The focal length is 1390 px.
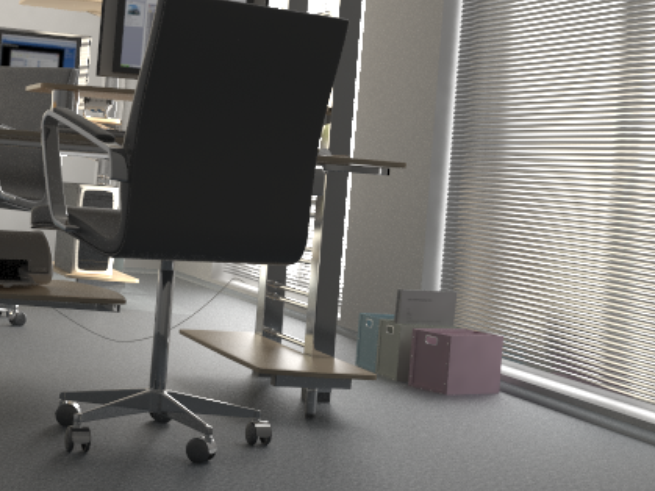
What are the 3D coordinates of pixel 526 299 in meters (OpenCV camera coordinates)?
(0.68, 0.18, 4.89)

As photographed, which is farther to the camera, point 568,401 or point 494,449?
point 568,401

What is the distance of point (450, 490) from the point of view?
3152mm

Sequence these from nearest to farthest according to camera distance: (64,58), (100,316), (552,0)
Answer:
(552,0) → (100,316) → (64,58)

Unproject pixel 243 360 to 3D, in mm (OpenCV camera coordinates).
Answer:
(-242, 325, 3969)

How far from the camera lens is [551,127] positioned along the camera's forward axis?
15.7 ft

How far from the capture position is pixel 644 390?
423 cm

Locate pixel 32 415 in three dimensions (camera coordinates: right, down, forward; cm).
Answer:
(-76, 44, 357)

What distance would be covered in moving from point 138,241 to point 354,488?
716mm

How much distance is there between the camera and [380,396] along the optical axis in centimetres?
445

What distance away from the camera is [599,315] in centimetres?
446

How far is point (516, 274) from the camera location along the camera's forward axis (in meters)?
4.95

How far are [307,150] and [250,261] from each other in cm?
29

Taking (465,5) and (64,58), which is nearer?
(465,5)

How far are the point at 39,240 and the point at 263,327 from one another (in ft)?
2.84

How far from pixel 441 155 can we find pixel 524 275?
79 cm

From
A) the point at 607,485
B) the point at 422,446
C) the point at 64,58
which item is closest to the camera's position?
the point at 607,485

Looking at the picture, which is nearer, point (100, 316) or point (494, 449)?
point (494, 449)

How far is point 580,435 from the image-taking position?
4058 mm

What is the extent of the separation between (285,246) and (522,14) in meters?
2.07

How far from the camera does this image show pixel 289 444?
350cm

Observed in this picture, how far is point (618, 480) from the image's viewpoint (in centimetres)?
344

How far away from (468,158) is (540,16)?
68 centimetres
